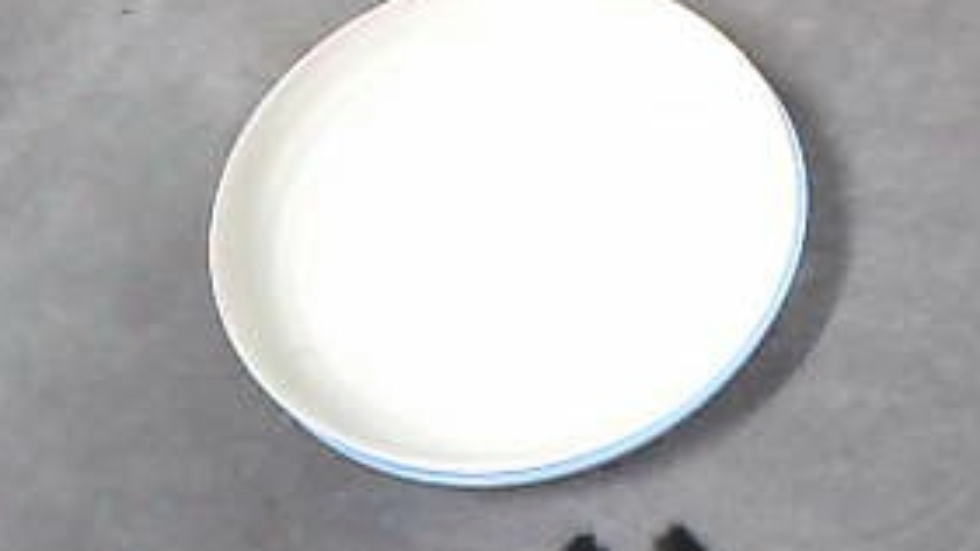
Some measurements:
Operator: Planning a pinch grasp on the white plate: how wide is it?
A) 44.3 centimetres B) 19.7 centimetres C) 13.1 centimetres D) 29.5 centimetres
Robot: B
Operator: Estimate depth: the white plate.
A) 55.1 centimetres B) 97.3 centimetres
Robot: A
